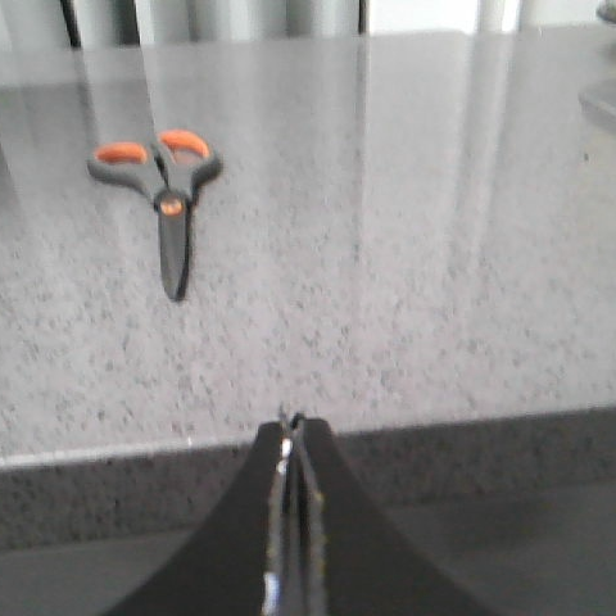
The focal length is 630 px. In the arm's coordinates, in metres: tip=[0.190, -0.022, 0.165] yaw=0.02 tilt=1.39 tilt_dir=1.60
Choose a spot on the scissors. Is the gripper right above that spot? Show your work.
Scissors: at (164, 193)
Where the gripper would land: below the picture
Gap right in the picture ≈ -0.074 m
Gap up in the picture ≈ 0.253 m
Picture right, in the arm's axes = (cos(yaw), sin(yaw)) = (cos(0.02), sin(0.02)) = (1.000, 0.020)
Picture up, in the arm's axes = (-sin(yaw), cos(yaw)) = (-0.020, 1.000)
Move = gap right × picture right + gap up × picture up = -0.074 × (1.000, 0.020) + 0.253 × (-0.020, 1.000) = (-0.079, 0.252) m
Goal = tip + move = (0.190, -0.022) + (-0.079, 0.252) = (0.111, 0.230) m
Length of the move = √((-0.079)² + 0.252²) = 0.264 m
Lined up (within 0.02 m)? 0.264 ≥ 0.02, so no
